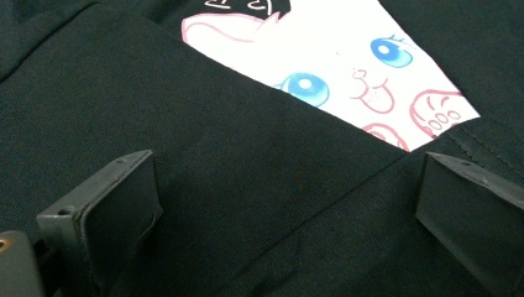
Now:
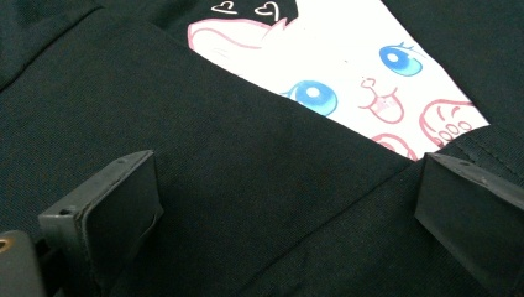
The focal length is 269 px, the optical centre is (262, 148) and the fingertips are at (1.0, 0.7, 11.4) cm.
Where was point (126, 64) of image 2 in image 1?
[122, 58]
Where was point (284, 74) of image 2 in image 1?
[277, 66]
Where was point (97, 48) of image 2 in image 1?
[92, 43]
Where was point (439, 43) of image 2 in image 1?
[429, 35]
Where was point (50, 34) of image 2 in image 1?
[45, 28]
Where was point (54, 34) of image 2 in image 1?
[50, 28]
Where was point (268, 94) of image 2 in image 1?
[262, 87]
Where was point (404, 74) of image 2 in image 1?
[395, 66]
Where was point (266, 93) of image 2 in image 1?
[259, 85]
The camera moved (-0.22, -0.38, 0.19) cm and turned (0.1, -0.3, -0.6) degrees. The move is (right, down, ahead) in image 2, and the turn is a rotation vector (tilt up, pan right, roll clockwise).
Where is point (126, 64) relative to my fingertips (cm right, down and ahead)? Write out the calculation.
Same point in image 1: (122, 58)
Lens distortion: small
Corrected for the turn = (122, 58) rotated by (-0.1, 0.3, 0.6) degrees = (125, 57)
Shift in y = 57 − 64 = -7 px, too small to triangulate
Depth ≈ 11.7 cm
Right of the camera = (x − centre x) × depth ÷ focal length = (126 − 262) × 11.7 ÷ 269 = -5.9 cm
Down from the camera = (y − centre y) × depth ÷ focal length = (64 − 148) × 11.7 ÷ 269 = -3.7 cm
From the fingertips = (right, down, depth) − fingertips = (-5.9, -3.7, 11.7) − (1.0, 0.7, 11.4) = (-6.9, -4.4, 0.3) cm
Would the fingertips close on that exact spot? no
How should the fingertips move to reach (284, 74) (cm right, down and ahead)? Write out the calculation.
Same point in image 1: (277, 66)
Lens distortion: small
Corrected for the turn = (277, 66) rotated by (-0.1, 0.3, 0.6) degrees = (279, 67)
Shift in y = 67 − 74 = -7 px, too small to triangulate
Depth ≈ 12.5 cm
Right of the camera = (x − centre x) × depth ÷ focal length = (284 − 262) × 12.5 ÷ 269 = 1.0 cm
Down from the camera = (y − centre y) × depth ÷ focal length = (74 − 148) × 12.5 ÷ 269 = -3.4 cm
From the fingertips = (right, down, depth) − fingertips = (1.0, -3.4, 12.5) − (1.0, 0.7, 11.4) = (0.0, -4.1, 1.1) cm
Would the fingertips close on that exact spot? no
